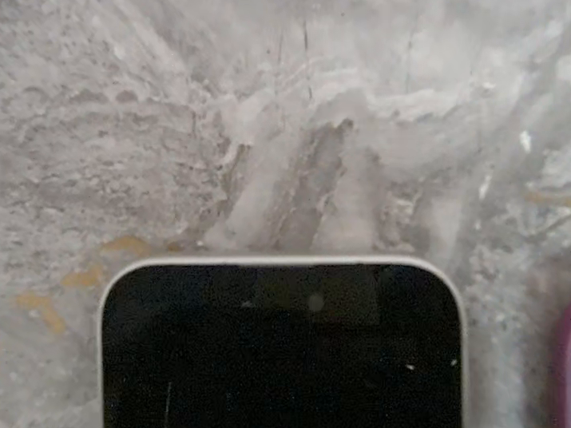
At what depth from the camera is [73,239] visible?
11.6 centimetres

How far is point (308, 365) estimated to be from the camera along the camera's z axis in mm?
110

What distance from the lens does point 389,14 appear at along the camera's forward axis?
0.360 feet

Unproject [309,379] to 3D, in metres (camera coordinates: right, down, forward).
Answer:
(0.005, 0.030, 0.110)

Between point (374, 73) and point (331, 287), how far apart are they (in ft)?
0.14

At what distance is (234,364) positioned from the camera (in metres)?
0.11

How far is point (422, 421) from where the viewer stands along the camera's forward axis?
0.364 feet

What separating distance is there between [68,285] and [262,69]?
60mm

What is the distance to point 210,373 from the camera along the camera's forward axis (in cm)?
11.1

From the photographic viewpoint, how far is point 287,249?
0.376 feet

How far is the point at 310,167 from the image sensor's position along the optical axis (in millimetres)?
113

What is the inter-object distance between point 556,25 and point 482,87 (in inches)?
0.74

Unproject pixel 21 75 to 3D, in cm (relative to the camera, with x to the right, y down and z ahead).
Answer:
(-5.8, -2.8, 11.4)

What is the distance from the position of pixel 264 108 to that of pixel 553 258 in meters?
0.07

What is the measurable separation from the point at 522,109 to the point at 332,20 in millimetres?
43

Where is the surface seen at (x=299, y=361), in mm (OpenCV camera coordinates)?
(3, 27, 110)

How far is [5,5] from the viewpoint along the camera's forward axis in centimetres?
11.2

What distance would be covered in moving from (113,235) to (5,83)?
0.04 m
